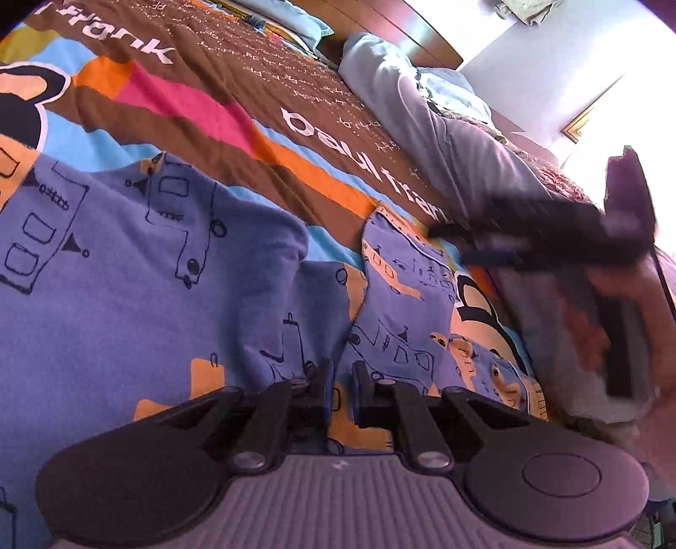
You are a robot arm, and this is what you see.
camera distance: the blue cartoon-print cotton pants near (140, 270) less than the surface at (359, 156)? Yes or no?
Answer:
yes
From the camera's point of view, is the surface at (501, 433) or the wooden headboard near (380, 30) farther away? Use a full sentence.
Answer:
Of the wooden headboard near (380, 30) and the surface at (501, 433), the camera is farther from the wooden headboard near (380, 30).
Could you estimate how far the bright striped bedspread near (177, 105) is from the camera, in centimeters? Use a full sentence.
Answer:
The bright striped bedspread near (177, 105) appears at a camera distance of 22.0 cm.
camera to the surface at (322, 96) distance pls
Answer in centimeters. Use a full sentence.
Answer:
The distance from the camera to the surface at (322, 96) comes out to 59.7 cm.
Figure out whether the surface at (469, 406) or the surface at (495, 67) is nearer the camera. Use a full sentence.
Answer:
Depth-wise, of the surface at (495, 67) and the surface at (469, 406), the nearer is the surface at (469, 406).
